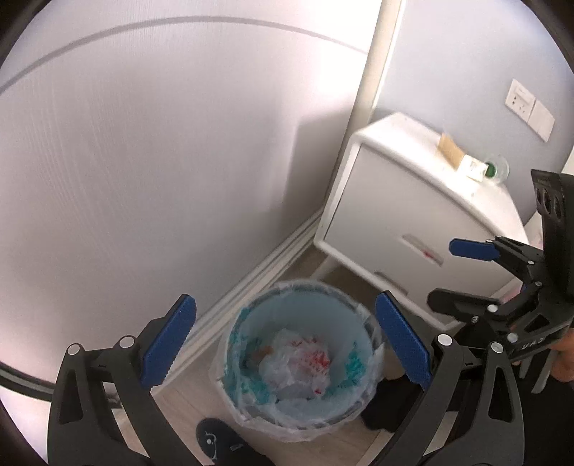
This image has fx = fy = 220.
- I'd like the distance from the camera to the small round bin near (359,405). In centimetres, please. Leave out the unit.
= 23.6
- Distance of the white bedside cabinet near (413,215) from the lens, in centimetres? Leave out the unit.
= 30.1
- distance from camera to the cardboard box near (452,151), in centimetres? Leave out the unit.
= 29.5
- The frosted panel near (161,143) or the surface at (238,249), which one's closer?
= frosted panel near (161,143)
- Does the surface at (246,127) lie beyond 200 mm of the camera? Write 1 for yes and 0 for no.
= 1
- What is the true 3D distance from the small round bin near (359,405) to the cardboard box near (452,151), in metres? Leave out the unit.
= 0.445
